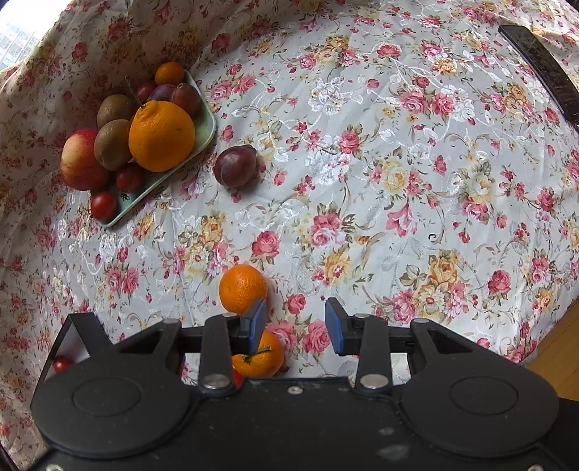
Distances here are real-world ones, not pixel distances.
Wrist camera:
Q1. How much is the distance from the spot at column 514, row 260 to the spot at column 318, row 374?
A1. 0.203 m

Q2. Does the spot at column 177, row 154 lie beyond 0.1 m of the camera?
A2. yes

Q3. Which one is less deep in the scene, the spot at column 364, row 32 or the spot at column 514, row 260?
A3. the spot at column 514, row 260

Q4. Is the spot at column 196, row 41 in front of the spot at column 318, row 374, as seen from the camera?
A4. no

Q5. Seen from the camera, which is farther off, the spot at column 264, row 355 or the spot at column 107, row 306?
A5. the spot at column 107, row 306

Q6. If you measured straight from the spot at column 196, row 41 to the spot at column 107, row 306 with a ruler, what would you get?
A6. 0.335 m

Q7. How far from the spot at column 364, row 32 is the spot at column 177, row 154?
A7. 0.255 m

